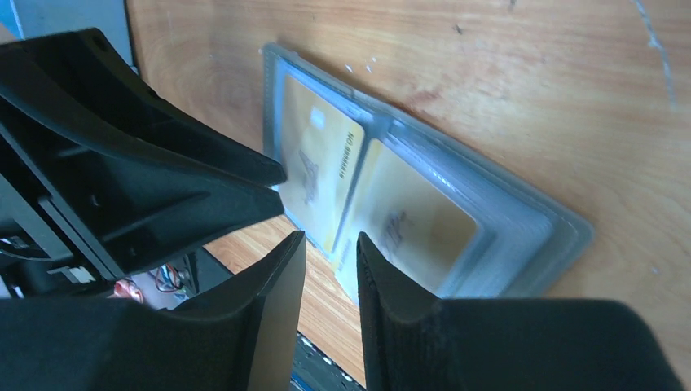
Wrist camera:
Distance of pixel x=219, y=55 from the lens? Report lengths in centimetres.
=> 22 centimetres.
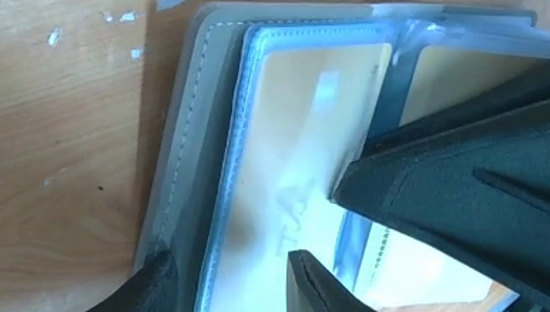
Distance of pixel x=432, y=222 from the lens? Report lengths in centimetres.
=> 17 centimetres.
